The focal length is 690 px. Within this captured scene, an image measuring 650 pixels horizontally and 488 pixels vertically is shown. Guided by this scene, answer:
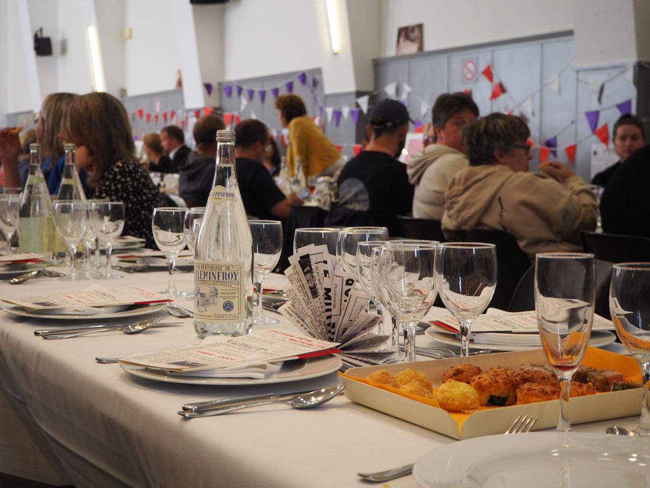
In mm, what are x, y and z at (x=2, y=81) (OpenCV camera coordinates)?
(-7367, -3717, 15773)

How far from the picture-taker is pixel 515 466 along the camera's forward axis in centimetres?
58

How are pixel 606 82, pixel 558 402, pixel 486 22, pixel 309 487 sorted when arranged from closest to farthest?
pixel 309 487 < pixel 558 402 < pixel 606 82 < pixel 486 22

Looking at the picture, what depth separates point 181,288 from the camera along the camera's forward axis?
1.66 m

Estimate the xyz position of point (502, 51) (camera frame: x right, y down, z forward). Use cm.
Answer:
(158, -172, 618)

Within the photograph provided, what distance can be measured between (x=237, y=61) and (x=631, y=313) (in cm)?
966

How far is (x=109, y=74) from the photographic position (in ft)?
41.1

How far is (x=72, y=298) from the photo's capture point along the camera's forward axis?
136 cm

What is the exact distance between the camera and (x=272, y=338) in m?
1.00

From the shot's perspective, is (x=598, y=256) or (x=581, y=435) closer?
(x=581, y=435)

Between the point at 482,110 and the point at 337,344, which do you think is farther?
the point at 482,110

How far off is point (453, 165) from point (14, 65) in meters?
14.9

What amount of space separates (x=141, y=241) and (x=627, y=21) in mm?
3967

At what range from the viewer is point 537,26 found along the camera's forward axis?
5867 mm

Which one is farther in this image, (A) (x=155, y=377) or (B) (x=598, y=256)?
(B) (x=598, y=256)

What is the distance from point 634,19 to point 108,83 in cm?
987

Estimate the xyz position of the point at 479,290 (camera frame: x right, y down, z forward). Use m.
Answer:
(0.20, 0.06, 0.89)

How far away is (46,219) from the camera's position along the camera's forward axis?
2.10 metres

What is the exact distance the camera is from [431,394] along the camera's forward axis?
0.79m

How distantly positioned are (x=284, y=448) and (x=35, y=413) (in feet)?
2.06

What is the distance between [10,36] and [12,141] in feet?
46.1

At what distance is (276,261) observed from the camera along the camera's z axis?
134 centimetres

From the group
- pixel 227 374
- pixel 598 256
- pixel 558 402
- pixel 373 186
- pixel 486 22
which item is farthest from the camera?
pixel 486 22
